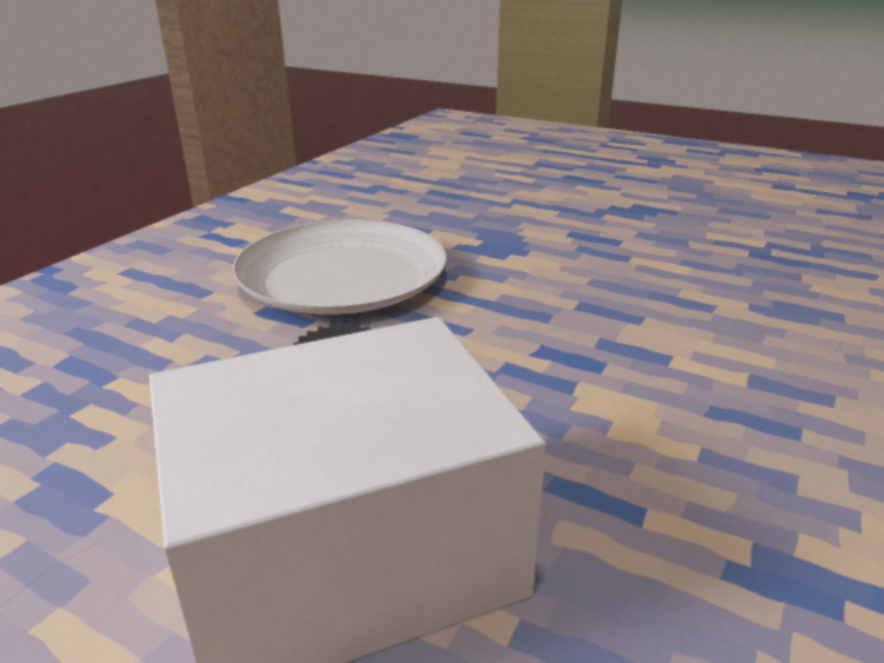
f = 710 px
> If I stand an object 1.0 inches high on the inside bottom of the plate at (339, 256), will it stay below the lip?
No
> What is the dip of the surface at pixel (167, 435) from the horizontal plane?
0°
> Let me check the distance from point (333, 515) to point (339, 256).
13.8 inches
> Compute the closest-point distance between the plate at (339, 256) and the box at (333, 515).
5.1 inches
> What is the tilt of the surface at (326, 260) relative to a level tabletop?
0°
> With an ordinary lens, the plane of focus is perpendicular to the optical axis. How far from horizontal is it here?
60°
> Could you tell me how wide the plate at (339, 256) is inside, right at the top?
5.8 inches
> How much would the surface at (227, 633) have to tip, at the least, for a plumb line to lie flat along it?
0°
